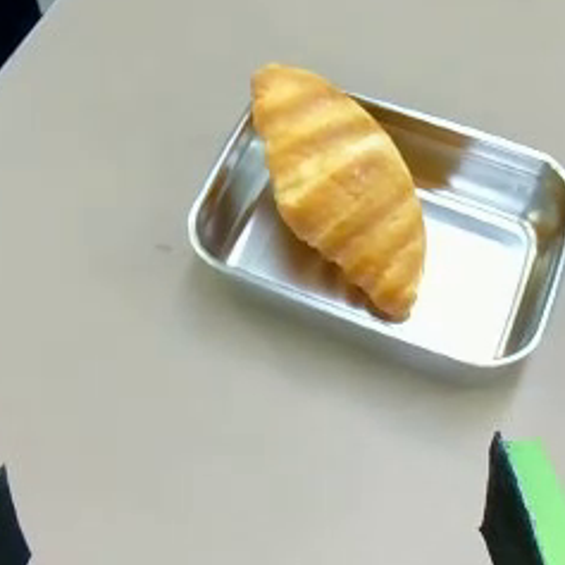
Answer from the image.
[request] Before I go further, how long is the croissant at (344, 194)?
[reply] Around 13 cm, longest side.
[request] Give your best guess for how wide the croissant at (344, 194) is.
[reply] 7 cm, roughly.
[request] Let me know the depth of the croissant at (344, 194).
[reply] About 42 cm.
